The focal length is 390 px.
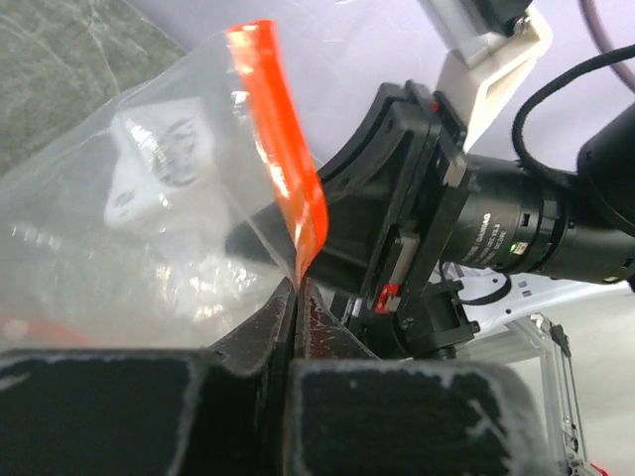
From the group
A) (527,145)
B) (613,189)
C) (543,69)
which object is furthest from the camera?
(527,145)

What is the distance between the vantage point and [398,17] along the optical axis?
506 millimetres

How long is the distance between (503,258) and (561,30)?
0.424m

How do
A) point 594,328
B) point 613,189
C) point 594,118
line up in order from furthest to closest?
point 594,328 → point 594,118 → point 613,189

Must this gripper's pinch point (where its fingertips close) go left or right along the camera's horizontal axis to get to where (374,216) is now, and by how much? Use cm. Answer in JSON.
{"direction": "right", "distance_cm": 2.6}

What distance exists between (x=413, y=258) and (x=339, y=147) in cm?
51.4

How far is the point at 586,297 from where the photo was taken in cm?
38.7

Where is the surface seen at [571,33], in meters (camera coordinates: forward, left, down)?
(0.457, -0.303, -0.247)

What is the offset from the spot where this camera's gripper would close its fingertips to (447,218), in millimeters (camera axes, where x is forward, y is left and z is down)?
(11, -53, -28)

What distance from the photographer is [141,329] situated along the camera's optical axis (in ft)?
0.699

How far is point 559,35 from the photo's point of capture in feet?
1.512

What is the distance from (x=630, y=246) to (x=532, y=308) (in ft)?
0.772

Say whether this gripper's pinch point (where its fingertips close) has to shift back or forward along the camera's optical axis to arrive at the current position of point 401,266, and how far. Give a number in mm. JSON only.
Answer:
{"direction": "forward", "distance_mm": 32}

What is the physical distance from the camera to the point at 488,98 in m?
0.150

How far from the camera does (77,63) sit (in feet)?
1.493

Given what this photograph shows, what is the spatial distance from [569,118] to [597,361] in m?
1.031

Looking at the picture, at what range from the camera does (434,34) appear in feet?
1.663

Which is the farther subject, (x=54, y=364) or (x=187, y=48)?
(x=187, y=48)

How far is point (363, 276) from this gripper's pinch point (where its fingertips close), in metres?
0.053

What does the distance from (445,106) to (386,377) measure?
0.155m

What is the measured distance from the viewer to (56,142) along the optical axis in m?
0.392

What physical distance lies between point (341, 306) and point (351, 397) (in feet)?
1.642

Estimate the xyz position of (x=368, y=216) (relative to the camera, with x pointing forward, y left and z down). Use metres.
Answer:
(0.182, -0.024, -0.011)

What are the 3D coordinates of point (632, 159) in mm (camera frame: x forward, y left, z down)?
(149, -122, -32)

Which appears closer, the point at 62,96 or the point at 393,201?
the point at 393,201

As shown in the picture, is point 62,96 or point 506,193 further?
point 62,96

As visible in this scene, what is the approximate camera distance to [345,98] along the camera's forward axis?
0.603 meters
